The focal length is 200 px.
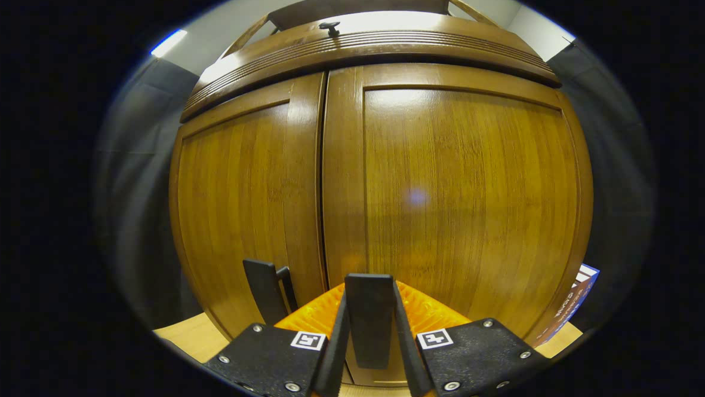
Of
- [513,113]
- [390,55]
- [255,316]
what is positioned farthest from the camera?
[255,316]

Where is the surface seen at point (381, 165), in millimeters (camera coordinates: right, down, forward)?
(21, -27, 137)

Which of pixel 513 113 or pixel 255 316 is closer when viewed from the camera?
pixel 513 113

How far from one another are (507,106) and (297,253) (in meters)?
0.240

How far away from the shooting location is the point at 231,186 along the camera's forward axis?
0.576 feet

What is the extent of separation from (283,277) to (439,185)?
0.529 feet

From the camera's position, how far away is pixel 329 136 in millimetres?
146

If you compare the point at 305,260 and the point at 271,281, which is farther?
the point at 305,260

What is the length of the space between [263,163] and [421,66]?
0.582 ft

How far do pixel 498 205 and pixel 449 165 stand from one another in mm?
54

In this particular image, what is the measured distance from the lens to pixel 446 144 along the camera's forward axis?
0.410 ft

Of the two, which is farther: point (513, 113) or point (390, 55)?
point (390, 55)

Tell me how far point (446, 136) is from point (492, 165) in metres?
0.045

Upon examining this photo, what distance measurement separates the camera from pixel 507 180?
114 mm

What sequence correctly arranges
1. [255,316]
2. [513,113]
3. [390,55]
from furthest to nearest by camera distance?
[255,316] → [390,55] → [513,113]

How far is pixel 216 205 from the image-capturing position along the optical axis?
0.183 metres

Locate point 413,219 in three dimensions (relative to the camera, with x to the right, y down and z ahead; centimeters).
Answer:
(4.4, 1.8, 13.3)

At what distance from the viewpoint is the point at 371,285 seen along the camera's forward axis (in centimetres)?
11.5

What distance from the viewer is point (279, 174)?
0.525 feet

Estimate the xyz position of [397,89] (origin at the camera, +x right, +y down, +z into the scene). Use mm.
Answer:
(35, -102, 131)

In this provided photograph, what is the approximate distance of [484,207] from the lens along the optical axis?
0.120m

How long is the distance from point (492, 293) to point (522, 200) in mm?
96

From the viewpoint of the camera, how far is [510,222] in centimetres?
11.3
